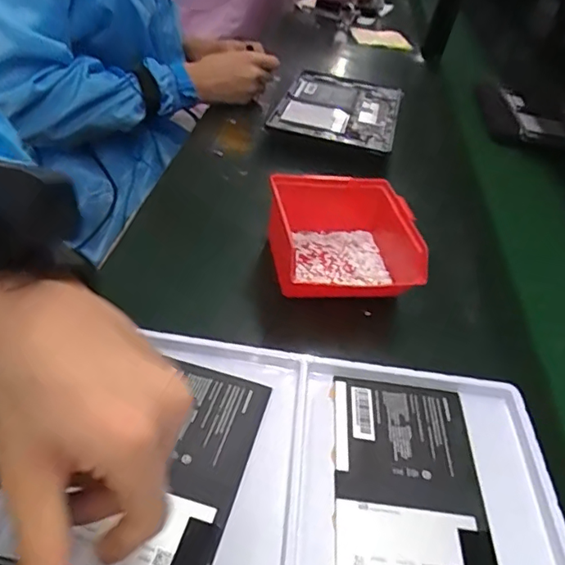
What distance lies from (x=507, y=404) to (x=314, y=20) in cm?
121.3

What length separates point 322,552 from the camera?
0.973 ft

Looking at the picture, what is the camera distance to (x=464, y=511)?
325 mm

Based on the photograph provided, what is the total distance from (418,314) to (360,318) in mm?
59

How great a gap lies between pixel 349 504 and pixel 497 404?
14.4 cm

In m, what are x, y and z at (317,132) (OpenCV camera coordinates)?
(0.046, -0.200, 0.722)

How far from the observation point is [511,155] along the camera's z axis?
36.00 inches

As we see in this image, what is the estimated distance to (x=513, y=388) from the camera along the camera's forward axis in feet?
1.305

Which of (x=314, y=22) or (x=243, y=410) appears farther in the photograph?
(x=314, y=22)

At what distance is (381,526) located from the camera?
312 mm

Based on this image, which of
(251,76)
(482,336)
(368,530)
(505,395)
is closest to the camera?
(368,530)

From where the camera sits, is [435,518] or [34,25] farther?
[34,25]

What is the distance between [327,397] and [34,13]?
58.0 cm

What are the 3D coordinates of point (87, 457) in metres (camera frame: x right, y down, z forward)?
(-0.076, 0.068, 0.211)

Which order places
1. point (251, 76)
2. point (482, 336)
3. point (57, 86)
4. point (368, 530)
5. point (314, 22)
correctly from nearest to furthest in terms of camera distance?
point (368, 530) < point (482, 336) < point (57, 86) < point (251, 76) < point (314, 22)

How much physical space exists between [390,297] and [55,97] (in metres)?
0.463

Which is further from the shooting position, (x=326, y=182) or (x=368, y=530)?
(x=326, y=182)

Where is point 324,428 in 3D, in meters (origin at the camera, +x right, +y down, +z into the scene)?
(0.028, 0.098, 0.363)

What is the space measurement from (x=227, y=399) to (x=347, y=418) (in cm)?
8.4

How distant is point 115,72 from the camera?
71.4cm

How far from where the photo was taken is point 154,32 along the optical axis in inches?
30.10

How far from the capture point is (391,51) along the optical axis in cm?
121.6

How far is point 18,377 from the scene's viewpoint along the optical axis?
0.223 meters
